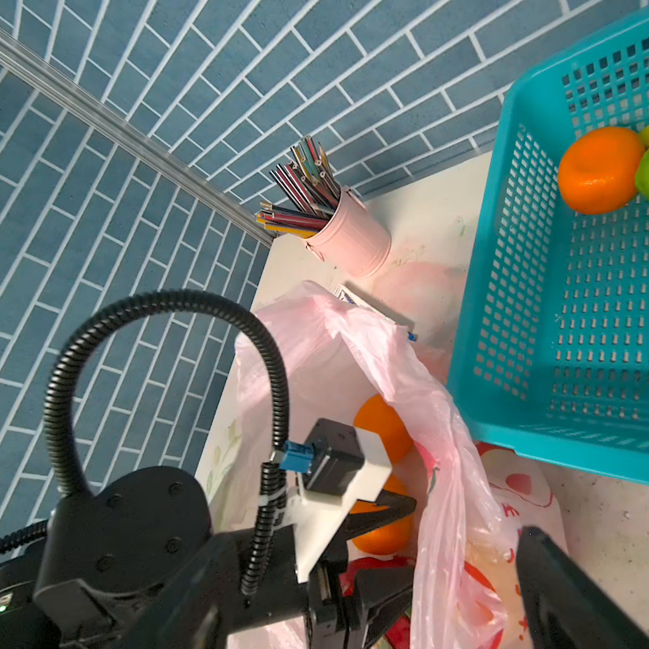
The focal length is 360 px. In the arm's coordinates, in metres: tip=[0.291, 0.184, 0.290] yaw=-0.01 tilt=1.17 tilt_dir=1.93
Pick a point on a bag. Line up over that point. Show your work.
Bag: at (439, 450)
Going straight down, the gripper lands at: (607, 570)
Error right in the image: about -0.054 m
Error up in the image: about 0.065 m
Image right, in the arm's axes = (cos(yaw), sin(yaw)) = (cos(-0.01), sin(-0.01)) = (1.000, -0.010)
Image up, in the arm's axes = (-sin(yaw), cos(yaw)) = (0.010, 1.000)
Move = error right * image right + error up * image up = -0.054 * (1.000, -0.010) + 0.065 * (0.010, 1.000) = (-0.053, 0.066) m
Goal = tip + move = (0.291, 0.184) + (-0.053, 0.066) = (0.238, 0.250) m
Distance to move = sqrt((-0.053)^2 + 0.066^2) = 0.085 m
Lined up to begin with (within 0.02 m)? 0.085 >= 0.02, so no
